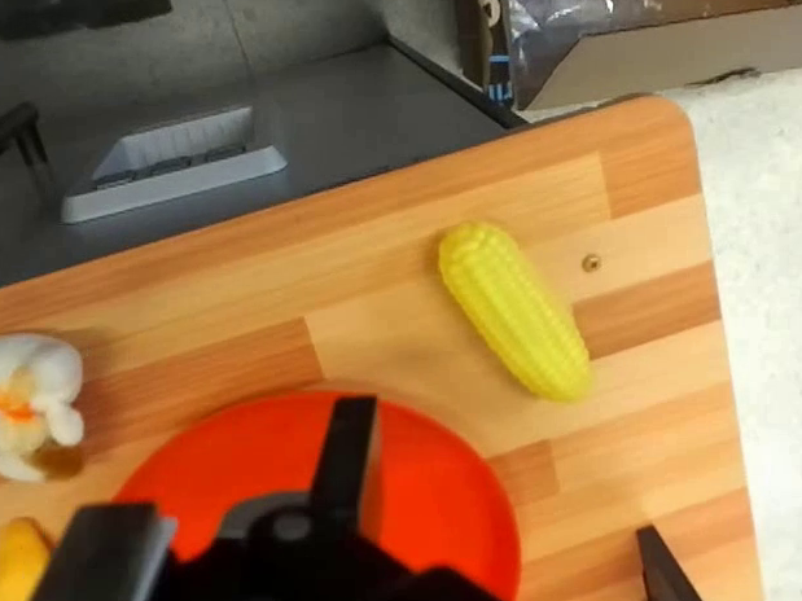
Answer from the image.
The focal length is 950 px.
To touch the plush toy and then the corn, should the gripper travel to the left or right? Answer: right
To have a horizontal scan of the image reach the plush toy only after the corn, should it begin at the right or left edge? Answer: right
